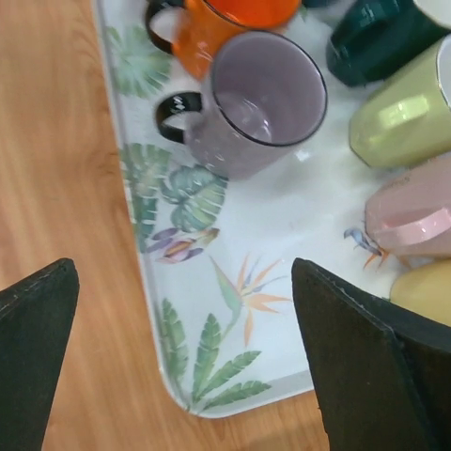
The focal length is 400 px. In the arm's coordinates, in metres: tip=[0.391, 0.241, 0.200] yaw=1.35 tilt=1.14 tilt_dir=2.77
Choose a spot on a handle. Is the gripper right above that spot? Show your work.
Handle: at (182, 102)
Spot straight below the gripper: (112, 297)
Error right in the picture ≈ 0.031 m
Error up in the picture ≈ 0.126 m
Picture right, in the arm's axes = (cos(yaw), sin(yaw)) = (cos(1.35), sin(1.35)) = (0.219, 0.976)
Picture up, in the arm's axes = (-sin(yaw), cos(yaw)) = (-0.976, 0.219)
Move = error right × picture right + error up × picture up = 0.031 × (0.219, 0.976) + 0.126 × (-0.976, 0.219) = (-0.116, 0.058) m
Goal = tip + move = (0.391, 0.241) + (-0.116, 0.058) = (0.275, 0.299) m
Length of the move = √((-0.116)² + 0.058²) = 0.130 m
Lined up (within 0.02 m)? 0.130 ≥ 0.02, so no
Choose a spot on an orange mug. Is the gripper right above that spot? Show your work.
Orange mug: at (216, 19)
Spot straight below the gripper: (112, 297)
Error right in the picture ≈ 0.056 m
Error up in the picture ≈ 0.195 m
Picture right, in the arm's axes = (cos(yaw), sin(yaw)) = (cos(1.35), sin(1.35)) = (0.219, 0.976)
Picture up, in the arm's axes = (-sin(yaw), cos(yaw)) = (-0.976, 0.219)
Move = error right × picture right + error up × picture up = 0.056 × (0.219, 0.976) + 0.195 × (-0.976, 0.219) = (-0.178, 0.097) m
Goal = tip + move = (0.391, 0.241) + (-0.178, 0.097) = (0.213, 0.338) m
Length of the move = √((-0.178)² + 0.097²) = 0.203 m
Lined up (within 0.02 m)? 0.203 ≥ 0.02, so no
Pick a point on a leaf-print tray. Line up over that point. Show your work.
Leaf-print tray: at (224, 230)
Spot straight below the gripper: (112, 297)
Error right in the picture ≈ 0.092 m
Error up in the picture ≈ 0.057 m
Picture right, in the arm's axes = (cos(yaw), sin(yaw)) = (cos(1.35), sin(1.35)) = (0.219, 0.976)
Picture up, in the arm's axes = (-sin(yaw), cos(yaw)) = (-0.976, 0.219)
Move = error right × picture right + error up × picture up = 0.092 × (0.219, 0.976) + 0.057 × (-0.976, 0.219) = (-0.035, 0.102) m
Goal = tip + move = (0.391, 0.241) + (-0.035, 0.102) = (0.356, 0.343) m
Length of the move = √((-0.035)² + 0.102²) = 0.108 m
Already lined up (within 0.02 m)? 0.108 ≥ 0.02, so no
